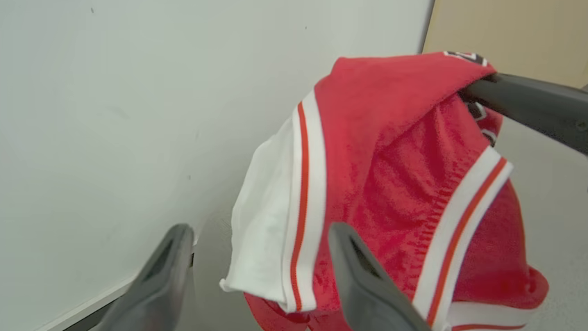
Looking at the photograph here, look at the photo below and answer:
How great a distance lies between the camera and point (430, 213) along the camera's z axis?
174 mm

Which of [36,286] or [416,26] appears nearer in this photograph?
[36,286]

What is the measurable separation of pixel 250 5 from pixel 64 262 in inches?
25.60

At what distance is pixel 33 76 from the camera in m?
0.46

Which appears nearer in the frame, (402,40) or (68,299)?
(68,299)

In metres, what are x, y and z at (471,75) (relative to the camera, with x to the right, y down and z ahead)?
(0.094, -0.047, 0.198)

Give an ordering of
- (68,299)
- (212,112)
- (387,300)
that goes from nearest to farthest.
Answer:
(387,300), (68,299), (212,112)

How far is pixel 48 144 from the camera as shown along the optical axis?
1.643ft

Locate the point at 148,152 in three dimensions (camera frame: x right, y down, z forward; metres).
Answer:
(-0.291, -0.027, 0.661)

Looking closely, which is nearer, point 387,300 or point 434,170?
point 387,300

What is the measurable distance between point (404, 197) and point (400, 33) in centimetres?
138.6

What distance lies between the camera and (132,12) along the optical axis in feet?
1.84

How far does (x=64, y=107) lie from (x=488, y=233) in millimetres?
580

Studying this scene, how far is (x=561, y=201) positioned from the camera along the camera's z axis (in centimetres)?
56.1

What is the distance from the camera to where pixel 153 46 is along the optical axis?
0.61m

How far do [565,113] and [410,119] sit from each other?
0.09 meters

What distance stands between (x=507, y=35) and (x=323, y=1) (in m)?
0.72

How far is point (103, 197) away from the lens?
23.75 inches

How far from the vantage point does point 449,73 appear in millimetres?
196

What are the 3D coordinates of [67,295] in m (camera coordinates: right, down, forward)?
(-0.444, 0.254, 0.591)

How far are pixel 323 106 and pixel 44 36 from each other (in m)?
0.49

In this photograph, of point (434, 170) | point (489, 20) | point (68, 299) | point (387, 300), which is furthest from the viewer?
point (489, 20)

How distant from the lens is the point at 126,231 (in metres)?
0.67
